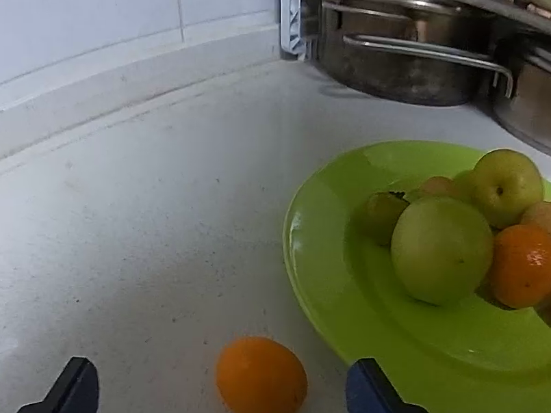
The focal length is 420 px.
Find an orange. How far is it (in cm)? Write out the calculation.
Position in the image: (259, 375)
Opposite edges: (215, 380), (306, 380)
Span in the image = 306 − 215 = 91 px
Physical span ≈ 3.3 cm
Depth = focal length × physical span ÷ span in the image = 420 × 3.3 ÷ 91 = 15.2 cm
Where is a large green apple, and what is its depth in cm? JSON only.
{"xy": [441, 245], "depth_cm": 16.0}
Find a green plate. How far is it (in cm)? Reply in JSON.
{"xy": [494, 375], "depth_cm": 15.0}
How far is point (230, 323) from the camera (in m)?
0.193
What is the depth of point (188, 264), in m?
0.224
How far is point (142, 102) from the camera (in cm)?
39.1
